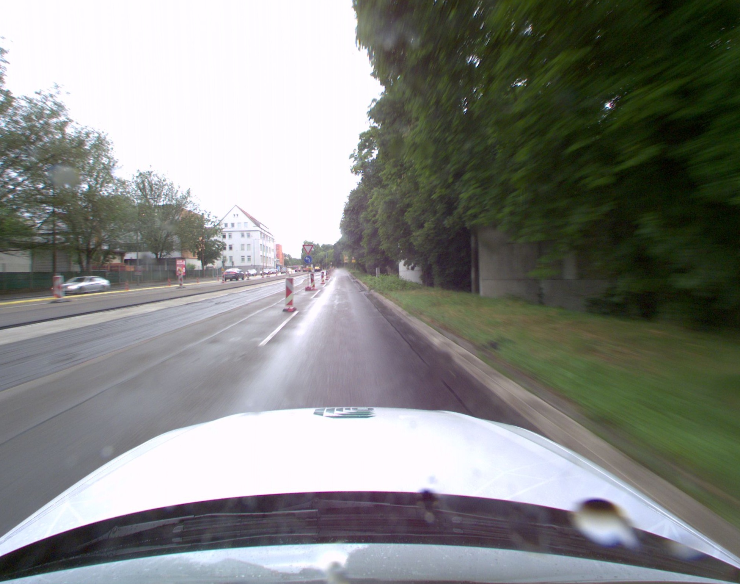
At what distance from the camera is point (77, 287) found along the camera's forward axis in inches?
1032

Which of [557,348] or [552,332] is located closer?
[557,348]

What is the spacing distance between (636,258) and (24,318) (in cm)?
1747

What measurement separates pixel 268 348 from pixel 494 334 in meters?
4.27

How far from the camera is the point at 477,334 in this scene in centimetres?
699

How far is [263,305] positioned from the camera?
598 inches

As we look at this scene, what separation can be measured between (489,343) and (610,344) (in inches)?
76.0

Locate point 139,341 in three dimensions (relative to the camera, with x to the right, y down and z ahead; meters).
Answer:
(-5.04, 1.06, 7.65)

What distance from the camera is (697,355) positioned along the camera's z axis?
18.4 ft

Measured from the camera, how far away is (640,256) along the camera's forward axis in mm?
10003

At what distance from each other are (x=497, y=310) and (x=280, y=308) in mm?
7806

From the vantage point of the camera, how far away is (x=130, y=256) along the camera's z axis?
229ft

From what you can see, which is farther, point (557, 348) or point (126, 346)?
point (126, 346)

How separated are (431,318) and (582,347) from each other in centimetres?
402

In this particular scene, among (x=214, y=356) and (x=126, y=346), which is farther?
(x=126, y=346)

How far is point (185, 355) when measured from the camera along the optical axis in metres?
6.38

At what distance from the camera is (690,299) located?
8.13 meters

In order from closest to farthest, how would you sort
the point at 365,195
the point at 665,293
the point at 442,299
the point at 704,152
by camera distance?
the point at 704,152 < the point at 665,293 < the point at 442,299 < the point at 365,195

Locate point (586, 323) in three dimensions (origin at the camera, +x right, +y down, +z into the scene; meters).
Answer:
(4.37, 0.61, 8.01)

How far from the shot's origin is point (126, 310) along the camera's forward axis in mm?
13657

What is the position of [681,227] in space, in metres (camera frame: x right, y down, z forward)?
(5.85, -1.23, 7.47)

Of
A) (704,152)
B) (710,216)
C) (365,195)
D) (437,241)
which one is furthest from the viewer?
(365,195)

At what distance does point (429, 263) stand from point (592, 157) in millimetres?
16175
